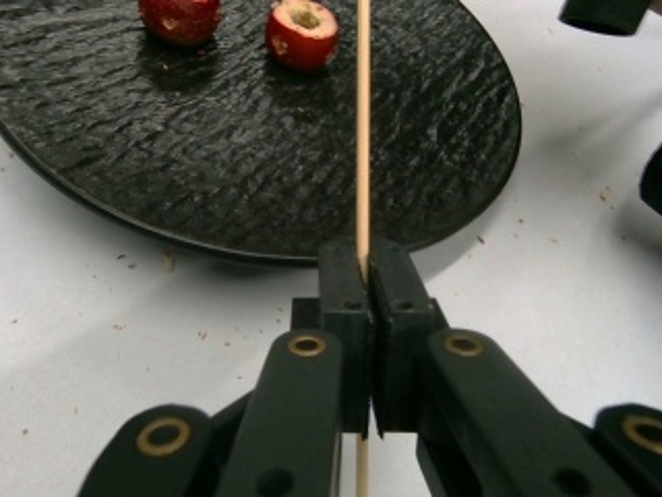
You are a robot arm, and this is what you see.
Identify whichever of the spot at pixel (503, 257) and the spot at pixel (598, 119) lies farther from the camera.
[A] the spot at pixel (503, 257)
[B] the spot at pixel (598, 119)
B
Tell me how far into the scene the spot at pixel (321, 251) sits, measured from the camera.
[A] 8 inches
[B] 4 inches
B
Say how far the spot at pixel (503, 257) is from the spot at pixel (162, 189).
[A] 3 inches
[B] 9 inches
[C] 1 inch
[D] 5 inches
D
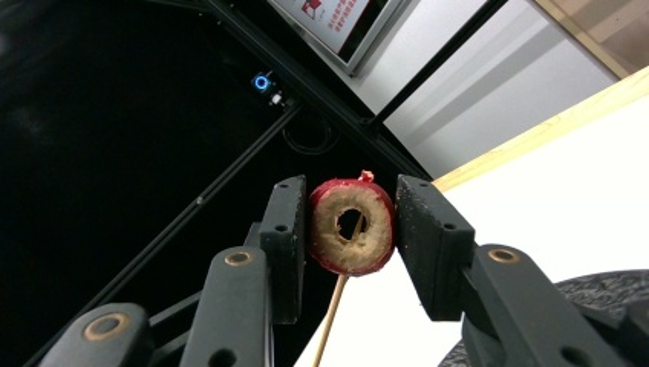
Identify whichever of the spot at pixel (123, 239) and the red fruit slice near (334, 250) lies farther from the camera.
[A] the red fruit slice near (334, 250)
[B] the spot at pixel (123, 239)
B
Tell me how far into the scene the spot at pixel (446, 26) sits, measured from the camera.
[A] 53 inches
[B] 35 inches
A
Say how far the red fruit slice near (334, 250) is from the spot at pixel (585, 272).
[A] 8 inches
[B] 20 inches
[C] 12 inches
A
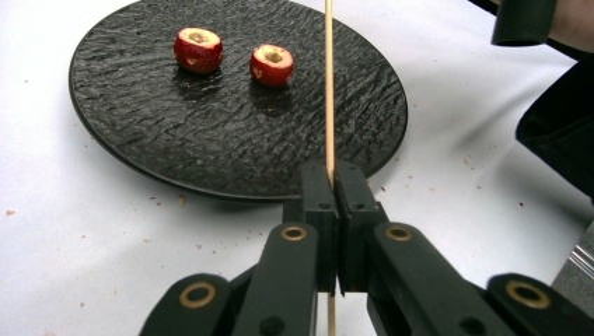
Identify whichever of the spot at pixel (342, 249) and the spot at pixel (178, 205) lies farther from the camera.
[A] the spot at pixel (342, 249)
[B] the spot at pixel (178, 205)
B
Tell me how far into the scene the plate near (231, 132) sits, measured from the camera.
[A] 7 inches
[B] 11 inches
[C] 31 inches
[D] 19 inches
A
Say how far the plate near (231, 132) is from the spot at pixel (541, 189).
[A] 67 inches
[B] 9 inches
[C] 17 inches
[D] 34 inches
B
